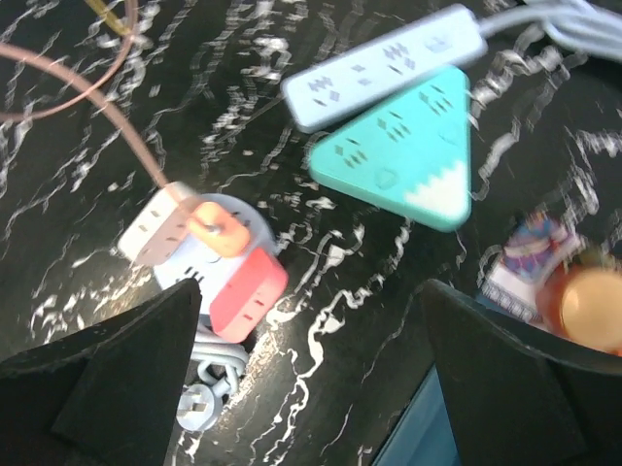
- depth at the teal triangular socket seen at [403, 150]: 309 mm
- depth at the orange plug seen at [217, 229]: 270 mm
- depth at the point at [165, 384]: 113 mm
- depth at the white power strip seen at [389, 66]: 320 mm
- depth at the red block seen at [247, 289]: 269 mm
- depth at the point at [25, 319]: 339 mm
